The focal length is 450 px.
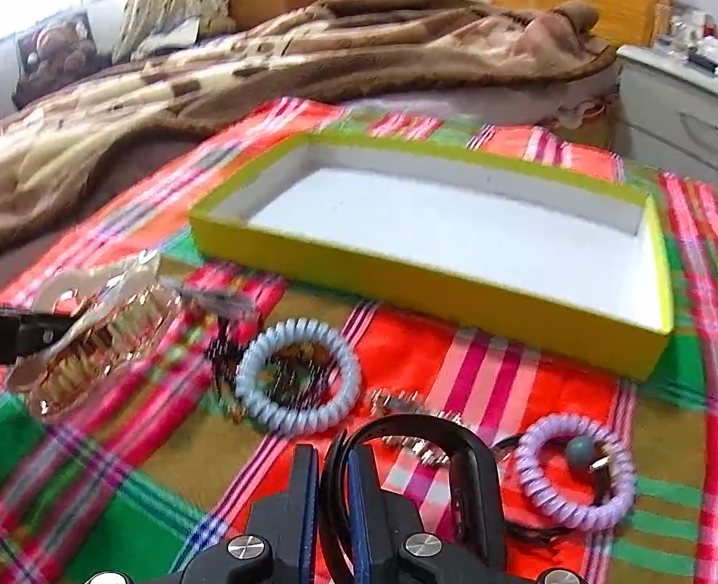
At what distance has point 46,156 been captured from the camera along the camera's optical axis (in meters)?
0.653

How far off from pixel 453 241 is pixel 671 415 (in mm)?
164

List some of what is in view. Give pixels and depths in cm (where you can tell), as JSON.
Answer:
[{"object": "lilac coil hair tie", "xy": [575, 470]}, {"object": "light blue coil hair tie", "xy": [296, 385]}, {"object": "grey nightstand", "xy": [702, 129]}, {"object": "black headband", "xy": [448, 441], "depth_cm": 12.8}]

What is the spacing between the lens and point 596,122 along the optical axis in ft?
2.769

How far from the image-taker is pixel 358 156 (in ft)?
1.180

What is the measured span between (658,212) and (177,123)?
0.551 meters

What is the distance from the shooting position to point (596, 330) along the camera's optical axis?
18.4cm

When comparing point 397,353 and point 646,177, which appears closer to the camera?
point 397,353

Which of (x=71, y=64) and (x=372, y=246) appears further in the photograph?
(x=71, y=64)

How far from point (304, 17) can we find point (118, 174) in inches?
42.23

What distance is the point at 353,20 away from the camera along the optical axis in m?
1.241

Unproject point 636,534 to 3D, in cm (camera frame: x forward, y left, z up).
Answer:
(13.1, -11.2, -9.0)

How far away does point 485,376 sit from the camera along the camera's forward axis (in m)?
0.198

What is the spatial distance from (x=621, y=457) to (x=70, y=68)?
2.473 meters

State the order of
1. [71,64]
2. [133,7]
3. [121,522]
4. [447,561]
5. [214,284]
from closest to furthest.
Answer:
1. [447,561]
2. [121,522]
3. [214,284]
4. [71,64]
5. [133,7]

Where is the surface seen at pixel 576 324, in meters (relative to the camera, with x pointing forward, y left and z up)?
(0.187, -0.099, -0.012)

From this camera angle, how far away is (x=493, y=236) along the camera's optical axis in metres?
0.281

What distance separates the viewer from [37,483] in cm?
15.5
